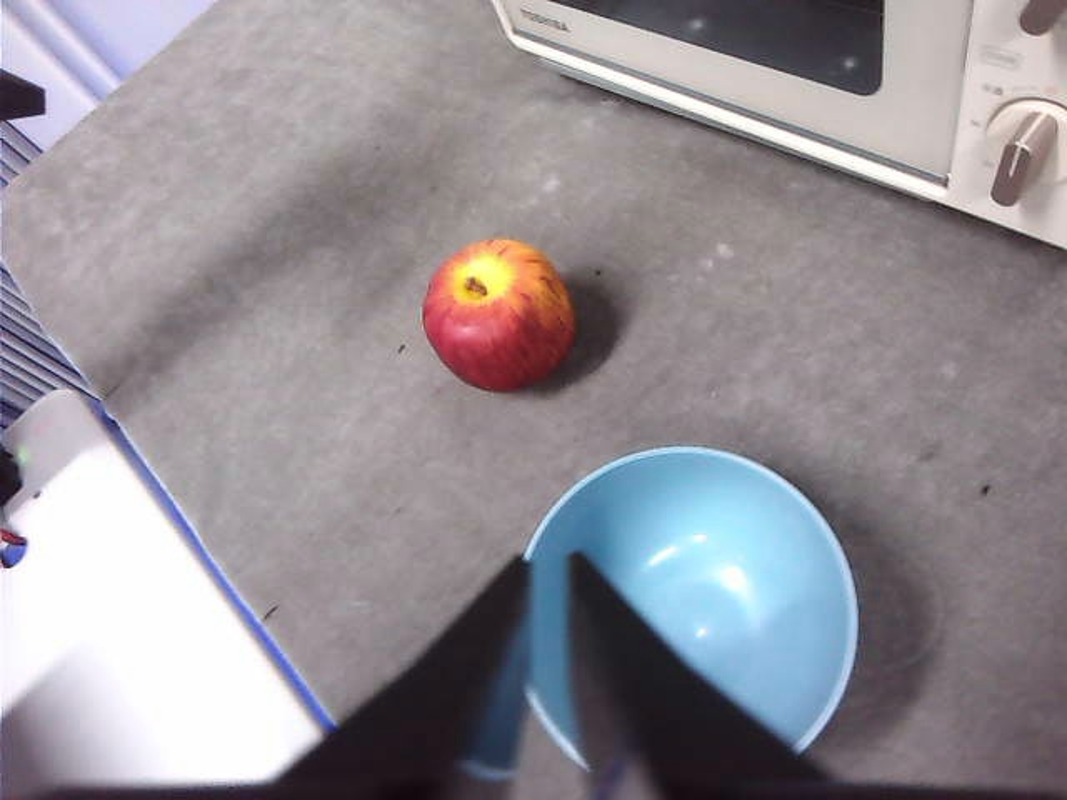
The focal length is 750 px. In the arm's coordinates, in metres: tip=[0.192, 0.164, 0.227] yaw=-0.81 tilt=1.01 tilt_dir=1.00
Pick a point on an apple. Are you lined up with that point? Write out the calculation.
Apple: pixel (500, 314)
Where the gripper would land, going straight down: (736, 768)
Error right in the picture: about -0.073 m
Error up in the picture: about 0.184 m
Picture right, in the arm's axes = (cos(yaw), sin(yaw)) = (cos(-0.81), sin(-0.81)) = (0.689, -0.724)
Picture up, in the arm's axes = (-sin(yaw), cos(yaw)) = (0.724, 0.689)
Move = error right * picture right + error up * picture up = -0.073 * (0.689, -0.724) + 0.184 * (0.724, 0.689) = (0.083, 0.180) m
Goal = tip + move = (0.192, 0.164) + (0.083, 0.180) = (0.275, 0.344) m
Length of the move = sqrt(0.083^2 + 0.180^2) = 0.198 m
Lined up (within 0.02 m)? 0.198 >= 0.02, so no
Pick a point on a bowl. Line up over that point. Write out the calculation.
Bowl: pixel (717, 584)
Where the gripper would land, going straight down: (736, 768)
Error right in the picture: about 0.003 m
Error up in the picture: about 0.068 m
Picture right, in the arm's axes = (cos(yaw), sin(yaw)) = (cos(-0.81), sin(-0.81)) = (0.689, -0.724)
Picture up, in the arm's axes = (-sin(yaw), cos(yaw)) = (0.724, 0.689)
Move = error right * picture right + error up * picture up = 0.003 * (0.689, -0.724) + 0.068 * (0.724, 0.689) = (0.051, 0.045) m
Goal = tip + move = (0.192, 0.164) + (0.051, 0.045) = (0.243, 0.209) m
Length of the move = sqrt(0.051^2 + 0.045^2) = 0.068 m
Lined up before the move (within 0.02 m)? 0.068 >= 0.02, so no
